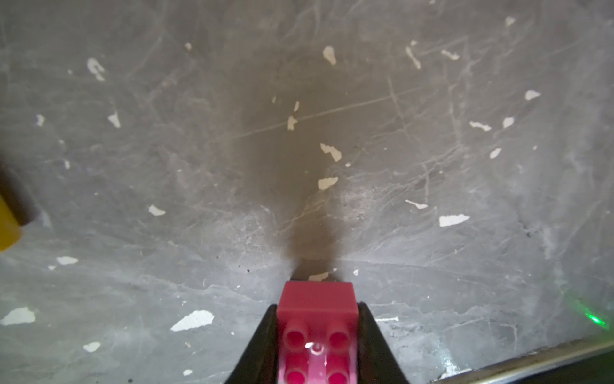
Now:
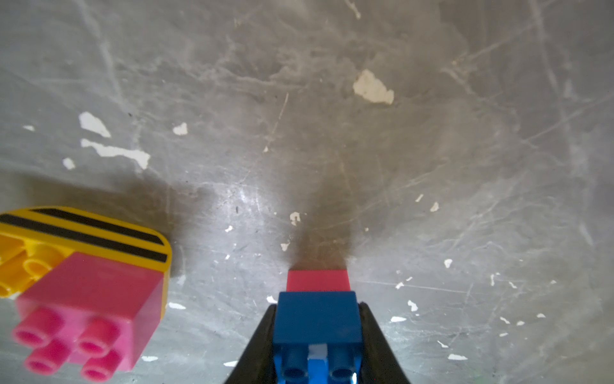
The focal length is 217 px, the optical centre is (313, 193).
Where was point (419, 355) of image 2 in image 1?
[383, 214]
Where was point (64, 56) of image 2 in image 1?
out of view
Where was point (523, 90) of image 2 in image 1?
out of view
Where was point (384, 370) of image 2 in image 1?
on the gripper
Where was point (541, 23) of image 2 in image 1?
out of view
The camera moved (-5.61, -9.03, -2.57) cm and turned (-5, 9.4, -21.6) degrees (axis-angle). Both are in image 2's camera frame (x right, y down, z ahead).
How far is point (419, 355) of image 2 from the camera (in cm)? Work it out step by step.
Same point in image 1: (383, 214)
Lens distortion: small, but non-square pixels can throw off triangulation
Depth by eye ≈ 14.3 cm
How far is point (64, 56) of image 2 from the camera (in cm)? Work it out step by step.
Same point in image 1: out of view, so can't triangulate
Depth by eye ≈ 5.7 cm
